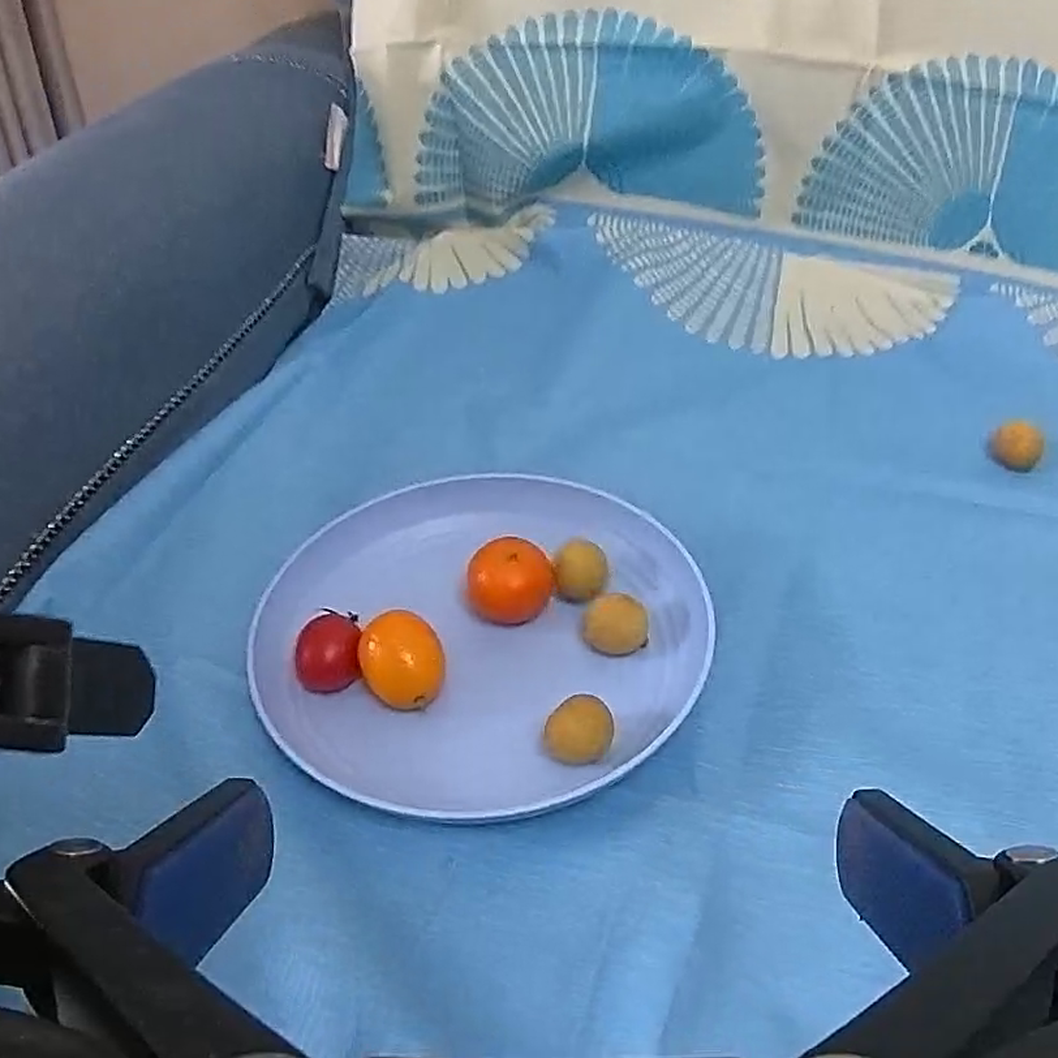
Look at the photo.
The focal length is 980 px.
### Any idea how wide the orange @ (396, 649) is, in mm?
35 mm

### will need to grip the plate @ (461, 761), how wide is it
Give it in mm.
193 mm

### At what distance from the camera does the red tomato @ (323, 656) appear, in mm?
392 mm

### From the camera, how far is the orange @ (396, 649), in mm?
382 mm

